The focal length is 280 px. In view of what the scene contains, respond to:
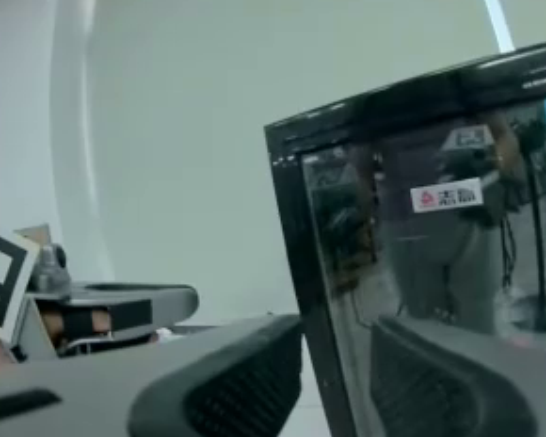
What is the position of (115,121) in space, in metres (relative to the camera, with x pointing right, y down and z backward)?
(-0.715, -0.404, -1.186)

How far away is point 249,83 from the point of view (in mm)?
950

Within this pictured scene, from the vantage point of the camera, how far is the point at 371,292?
0.891 ft

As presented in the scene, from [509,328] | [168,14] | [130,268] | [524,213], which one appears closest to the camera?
[524,213]

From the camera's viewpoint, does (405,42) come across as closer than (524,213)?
No

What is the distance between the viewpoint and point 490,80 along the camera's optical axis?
15.5 centimetres

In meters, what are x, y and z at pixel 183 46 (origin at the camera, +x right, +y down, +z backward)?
(-0.385, -0.666, -1.013)

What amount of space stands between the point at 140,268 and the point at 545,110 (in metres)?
1.410

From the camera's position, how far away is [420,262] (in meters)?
0.232

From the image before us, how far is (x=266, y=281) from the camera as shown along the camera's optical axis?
1056 mm

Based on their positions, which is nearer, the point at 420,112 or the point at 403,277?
the point at 420,112

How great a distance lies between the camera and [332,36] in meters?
0.825

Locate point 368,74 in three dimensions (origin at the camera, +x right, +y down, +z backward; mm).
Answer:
(300, -471, -813)

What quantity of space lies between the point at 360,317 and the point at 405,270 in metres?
0.077

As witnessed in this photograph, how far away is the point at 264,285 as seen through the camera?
106.2 centimetres

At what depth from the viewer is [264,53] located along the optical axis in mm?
913

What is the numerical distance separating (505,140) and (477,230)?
0.077 meters

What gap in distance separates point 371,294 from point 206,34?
111.2 centimetres

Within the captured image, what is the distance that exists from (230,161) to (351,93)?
0.486 meters

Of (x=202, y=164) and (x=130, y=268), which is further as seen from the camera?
(x=130, y=268)

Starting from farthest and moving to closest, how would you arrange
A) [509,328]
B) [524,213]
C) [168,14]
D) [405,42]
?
[168,14], [405,42], [509,328], [524,213]

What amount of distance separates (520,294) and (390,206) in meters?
0.138

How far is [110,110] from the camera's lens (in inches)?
46.89
